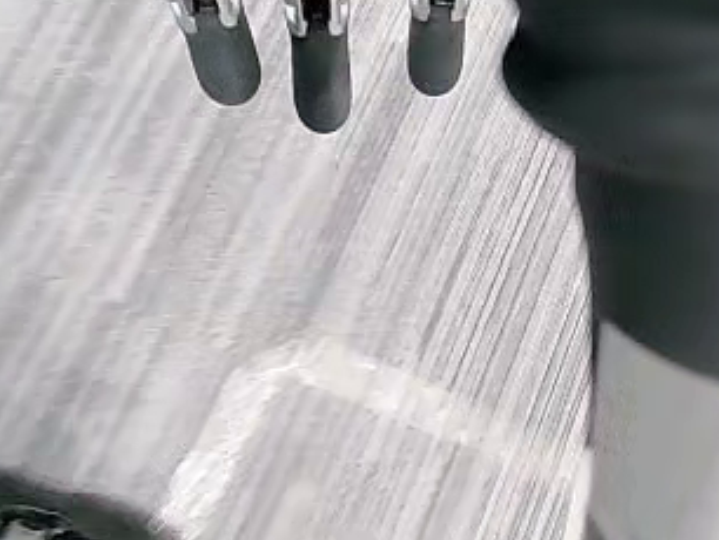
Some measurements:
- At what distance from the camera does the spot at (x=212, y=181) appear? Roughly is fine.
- 21 in.
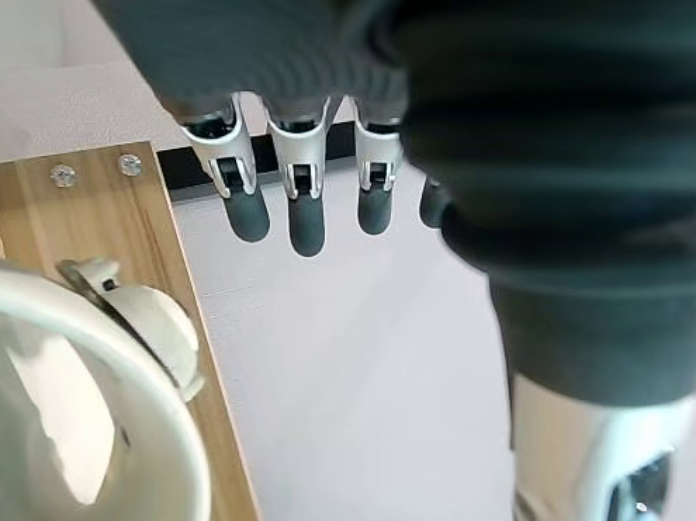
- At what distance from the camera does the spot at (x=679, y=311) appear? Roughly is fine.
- 2 in.
